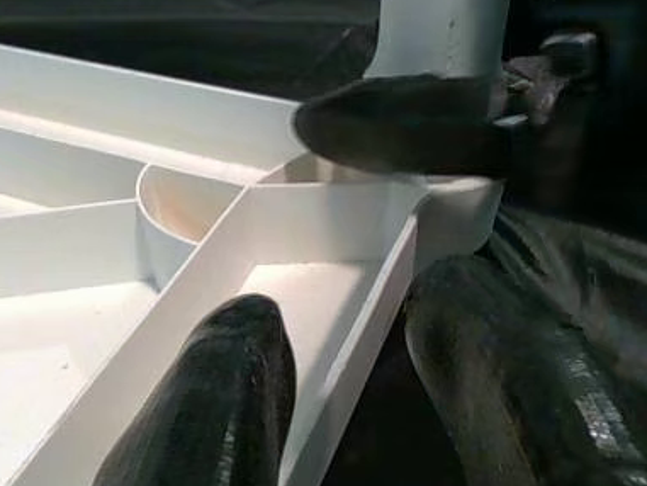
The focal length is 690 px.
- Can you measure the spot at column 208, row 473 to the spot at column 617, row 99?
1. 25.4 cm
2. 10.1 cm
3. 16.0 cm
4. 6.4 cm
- 3. 16.0 cm
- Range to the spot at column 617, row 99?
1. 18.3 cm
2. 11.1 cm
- 1. 18.3 cm
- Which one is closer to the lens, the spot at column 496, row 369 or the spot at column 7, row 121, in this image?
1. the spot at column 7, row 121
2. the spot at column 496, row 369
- 2. the spot at column 496, row 369
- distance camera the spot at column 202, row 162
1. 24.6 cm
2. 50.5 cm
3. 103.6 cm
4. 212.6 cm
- 1. 24.6 cm
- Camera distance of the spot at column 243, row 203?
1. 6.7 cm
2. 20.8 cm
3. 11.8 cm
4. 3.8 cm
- 2. 20.8 cm
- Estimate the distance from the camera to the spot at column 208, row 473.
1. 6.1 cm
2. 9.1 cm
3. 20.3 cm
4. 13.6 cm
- 1. 6.1 cm
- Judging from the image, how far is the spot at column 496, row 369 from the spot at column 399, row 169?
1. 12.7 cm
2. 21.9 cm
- 1. 12.7 cm
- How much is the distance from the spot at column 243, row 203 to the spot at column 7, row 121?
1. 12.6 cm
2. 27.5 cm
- 1. 12.6 cm
